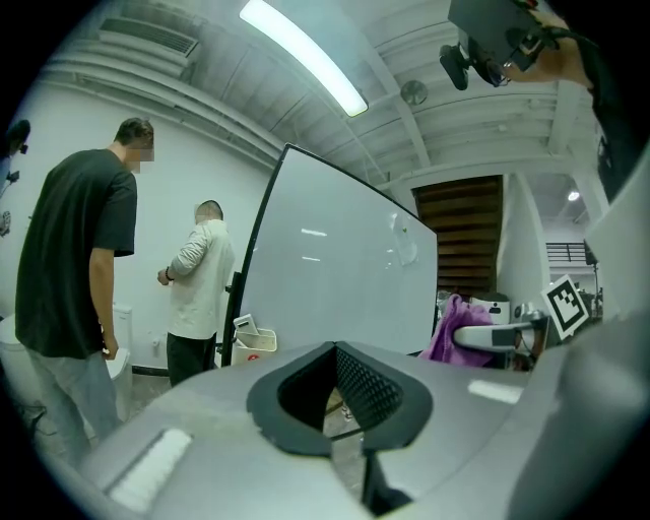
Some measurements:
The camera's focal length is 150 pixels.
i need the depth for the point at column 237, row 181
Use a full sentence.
From the lens, the point at column 237, row 181 is about 153.2 cm away.
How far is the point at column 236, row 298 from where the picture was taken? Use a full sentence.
The camera is separated from the point at column 236, row 298 by 44.4 cm.
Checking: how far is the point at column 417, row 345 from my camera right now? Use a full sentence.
The depth of the point at column 417, row 345 is 87.2 cm.
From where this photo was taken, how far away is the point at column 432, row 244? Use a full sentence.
Seen from the camera, the point at column 432, row 244 lies at a depth of 103.1 cm.
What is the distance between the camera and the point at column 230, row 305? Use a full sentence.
The distance between the lens and the point at column 230, row 305 is 43.4 cm.
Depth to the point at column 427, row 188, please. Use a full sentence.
The image puts the point at column 427, row 188 at a depth of 185.8 cm.
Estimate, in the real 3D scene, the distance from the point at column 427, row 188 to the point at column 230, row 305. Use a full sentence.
The Euclidean distance from the point at column 427, row 188 to the point at column 230, row 305 measures 253.2 cm.
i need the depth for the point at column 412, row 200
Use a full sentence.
From the viewpoint of this photo, the point at column 412, row 200 is 205.3 cm away.
